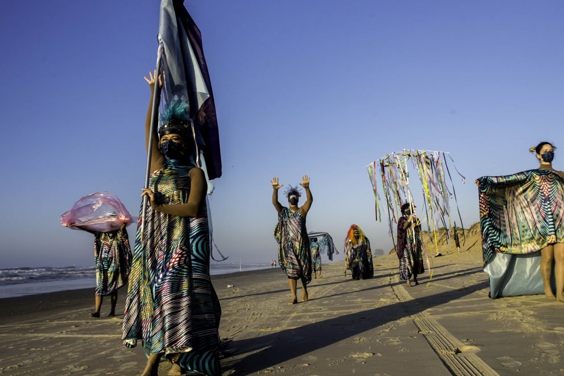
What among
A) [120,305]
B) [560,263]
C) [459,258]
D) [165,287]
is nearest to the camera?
[165,287]

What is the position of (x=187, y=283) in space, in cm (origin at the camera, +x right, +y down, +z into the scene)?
(-72, 73, 326)

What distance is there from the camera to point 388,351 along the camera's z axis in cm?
372

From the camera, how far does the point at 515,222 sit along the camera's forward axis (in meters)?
6.49

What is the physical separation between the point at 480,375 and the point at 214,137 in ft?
9.43

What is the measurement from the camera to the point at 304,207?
8485mm

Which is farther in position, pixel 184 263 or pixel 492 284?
pixel 492 284

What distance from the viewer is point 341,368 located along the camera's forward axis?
10.8 feet

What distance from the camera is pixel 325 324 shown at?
18.0 feet

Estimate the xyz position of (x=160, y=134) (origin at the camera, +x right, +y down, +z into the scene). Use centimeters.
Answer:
(-103, -46, 365)

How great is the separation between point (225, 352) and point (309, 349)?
2.65 ft

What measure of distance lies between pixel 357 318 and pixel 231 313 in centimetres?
268

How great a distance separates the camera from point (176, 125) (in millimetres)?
3671

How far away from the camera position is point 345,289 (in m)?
11.0

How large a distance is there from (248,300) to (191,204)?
707 centimetres

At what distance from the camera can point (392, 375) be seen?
301 centimetres

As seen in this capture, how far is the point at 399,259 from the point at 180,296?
29.7ft

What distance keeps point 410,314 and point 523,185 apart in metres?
2.65

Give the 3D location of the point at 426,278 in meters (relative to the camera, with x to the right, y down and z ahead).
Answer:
(4.38, 2.74, 13.14)

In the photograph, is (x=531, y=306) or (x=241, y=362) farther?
(x=531, y=306)

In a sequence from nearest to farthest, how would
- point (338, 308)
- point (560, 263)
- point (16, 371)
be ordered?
point (16, 371) < point (560, 263) < point (338, 308)

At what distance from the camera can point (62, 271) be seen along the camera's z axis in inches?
1554

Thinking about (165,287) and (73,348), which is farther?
(73,348)
